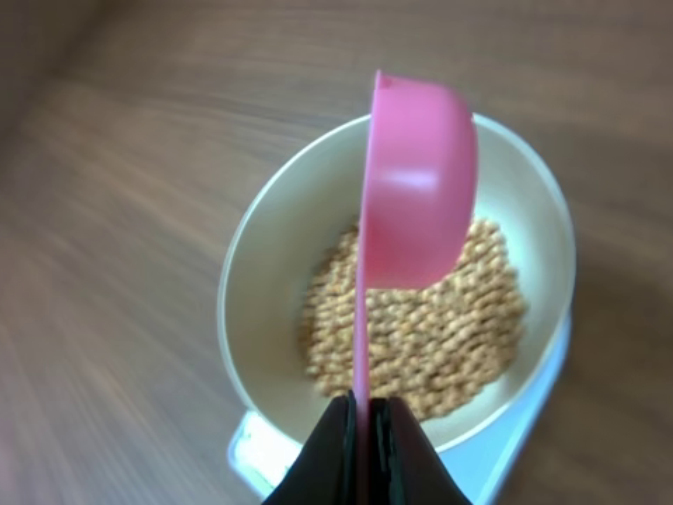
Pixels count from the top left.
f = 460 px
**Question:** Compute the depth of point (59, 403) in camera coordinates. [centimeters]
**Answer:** 42.6cm.

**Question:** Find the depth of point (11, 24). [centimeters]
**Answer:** 69.9cm.

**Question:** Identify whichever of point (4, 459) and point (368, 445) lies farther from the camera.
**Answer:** Point (4, 459).

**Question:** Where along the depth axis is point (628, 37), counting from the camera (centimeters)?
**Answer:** 29.5cm.

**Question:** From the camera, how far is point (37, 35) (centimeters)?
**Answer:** 72.2cm.

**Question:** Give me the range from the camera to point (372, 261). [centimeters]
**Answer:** 13.3cm.

